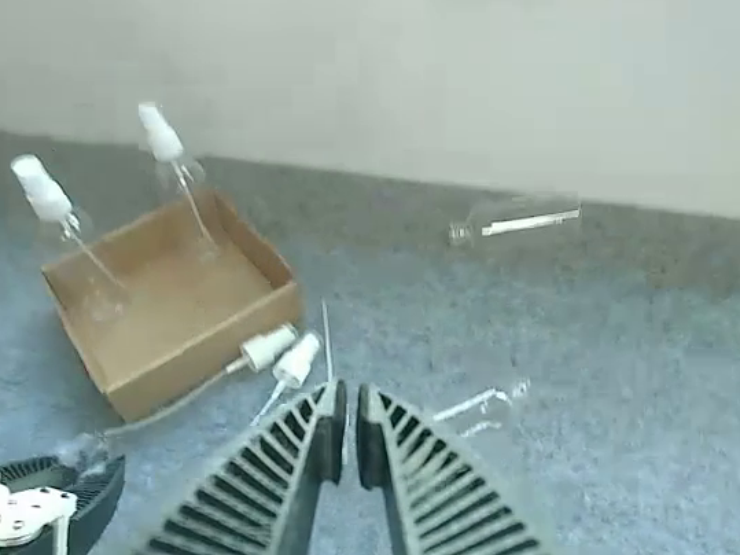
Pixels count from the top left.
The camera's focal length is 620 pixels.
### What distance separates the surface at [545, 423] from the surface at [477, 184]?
About 10.0in

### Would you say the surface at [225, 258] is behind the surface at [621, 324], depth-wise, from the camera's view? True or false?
True

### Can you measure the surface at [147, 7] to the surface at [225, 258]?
About 9.0in

